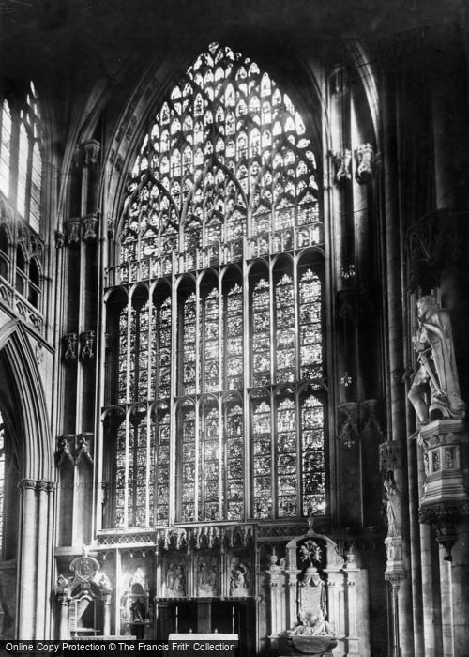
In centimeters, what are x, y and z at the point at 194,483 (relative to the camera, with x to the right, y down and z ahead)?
(-98, 382, 2358)

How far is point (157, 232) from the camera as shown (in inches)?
1056

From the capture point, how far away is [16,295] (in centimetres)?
2384

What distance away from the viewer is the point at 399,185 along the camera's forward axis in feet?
56.5

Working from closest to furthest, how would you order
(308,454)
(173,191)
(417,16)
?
(417,16) < (308,454) < (173,191)

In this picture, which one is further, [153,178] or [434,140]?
[153,178]

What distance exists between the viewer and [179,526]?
23.0 m

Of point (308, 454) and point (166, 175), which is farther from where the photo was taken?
point (166, 175)

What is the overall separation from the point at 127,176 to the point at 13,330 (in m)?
6.32

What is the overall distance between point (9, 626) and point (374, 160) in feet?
47.7

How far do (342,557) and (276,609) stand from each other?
1.84m

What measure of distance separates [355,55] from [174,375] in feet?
30.5

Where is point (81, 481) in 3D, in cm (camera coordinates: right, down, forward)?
(-392, 390, 2453)

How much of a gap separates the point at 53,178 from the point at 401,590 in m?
15.8

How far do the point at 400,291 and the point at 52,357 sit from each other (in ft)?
37.1

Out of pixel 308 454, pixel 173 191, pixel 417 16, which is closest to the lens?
pixel 417 16

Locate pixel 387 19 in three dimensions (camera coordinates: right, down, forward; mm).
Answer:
(2203, -4440, 13781)

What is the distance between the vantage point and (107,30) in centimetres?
2681

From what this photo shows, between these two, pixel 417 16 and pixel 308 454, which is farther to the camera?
pixel 308 454

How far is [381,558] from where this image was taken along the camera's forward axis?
2048 cm

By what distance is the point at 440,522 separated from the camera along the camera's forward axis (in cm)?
1107

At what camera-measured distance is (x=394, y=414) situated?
1764cm

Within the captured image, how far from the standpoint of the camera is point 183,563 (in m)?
22.8
